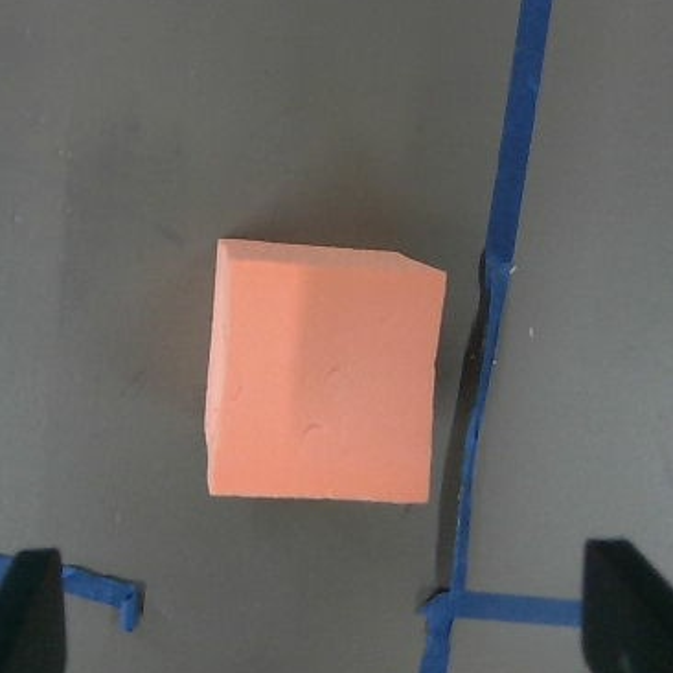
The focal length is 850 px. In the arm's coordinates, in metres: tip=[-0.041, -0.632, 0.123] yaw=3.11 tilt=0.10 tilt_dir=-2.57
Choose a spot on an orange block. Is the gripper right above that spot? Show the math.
Orange block: pixel (326, 331)
Going straight down, the gripper lands at: (283, 470)
Offset right in the image ≈ 0.011 m
Offset up in the image ≈ 0.036 m
Image right, in the arm's axes = (cos(yaw), sin(yaw)) = (cos(3.11), sin(3.11)) = (-1.000, 0.032)
Image up, in the arm's axes = (-sin(yaw), cos(yaw)) = (-0.032, -1.000)
Move = offset right × image right + offset up × image up = 0.011 × (-1.000, 0.032) + 0.036 × (-0.032, -1.000) = (-0.012, -0.036) m
New position = tip + move = (-0.041, -0.632) + (-0.012, -0.036) = (-0.053, -0.668) m
Distance to move = √((-0.012)² + (-0.036)²) = 0.038 m
Lined up (within 0.02 m)? 0.038 ≥ 0.02, so no
